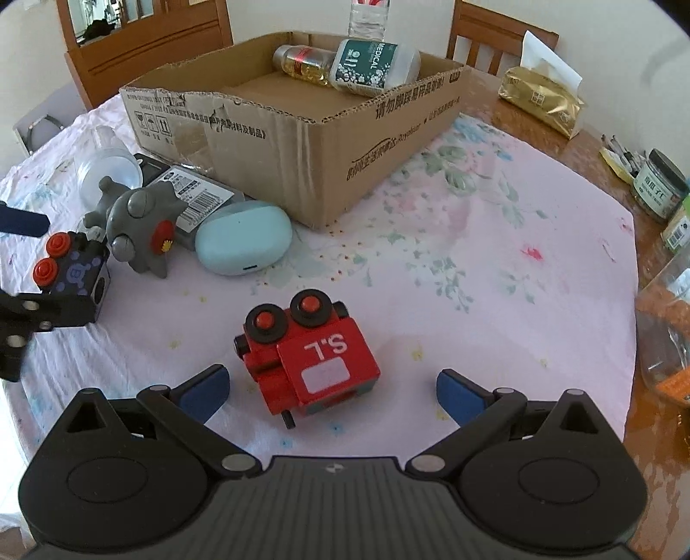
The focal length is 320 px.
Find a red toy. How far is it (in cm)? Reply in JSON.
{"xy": [307, 356], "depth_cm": 12.8}
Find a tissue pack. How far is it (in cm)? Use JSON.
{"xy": [525, 88], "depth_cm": 33.0}
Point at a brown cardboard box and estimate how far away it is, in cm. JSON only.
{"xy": [307, 148], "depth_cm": 14.6}
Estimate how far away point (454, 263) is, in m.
0.190
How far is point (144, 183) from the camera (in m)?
0.224
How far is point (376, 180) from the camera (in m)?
0.215
